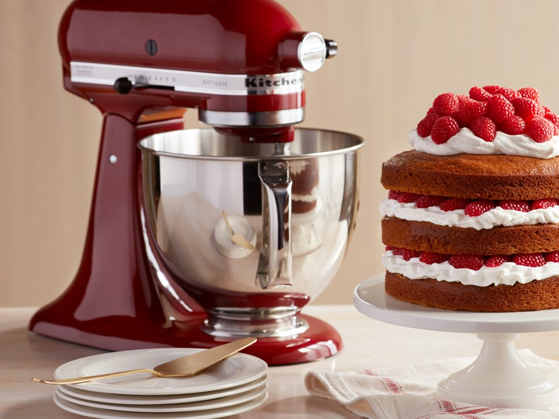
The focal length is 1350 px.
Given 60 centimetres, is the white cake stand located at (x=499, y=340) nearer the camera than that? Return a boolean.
false

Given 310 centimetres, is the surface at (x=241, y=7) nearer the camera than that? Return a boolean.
true

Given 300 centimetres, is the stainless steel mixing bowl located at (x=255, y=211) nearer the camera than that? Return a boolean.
true

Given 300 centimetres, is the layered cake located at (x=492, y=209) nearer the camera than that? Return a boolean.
true

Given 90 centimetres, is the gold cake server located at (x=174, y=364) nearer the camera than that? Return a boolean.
false

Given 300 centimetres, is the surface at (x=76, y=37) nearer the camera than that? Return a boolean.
true

